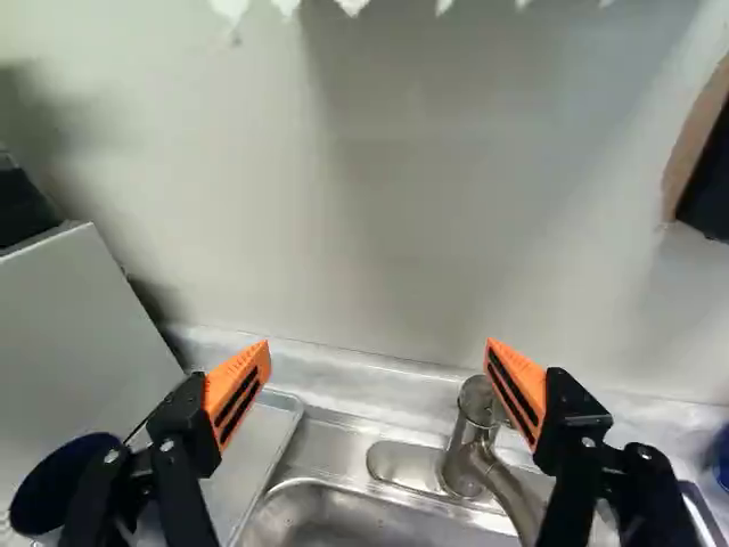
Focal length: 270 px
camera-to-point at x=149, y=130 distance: 0.322 meters
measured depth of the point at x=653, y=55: 0.193 meters
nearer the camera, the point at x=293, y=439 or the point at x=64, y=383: the point at x=64, y=383
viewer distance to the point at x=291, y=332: 0.460 meters
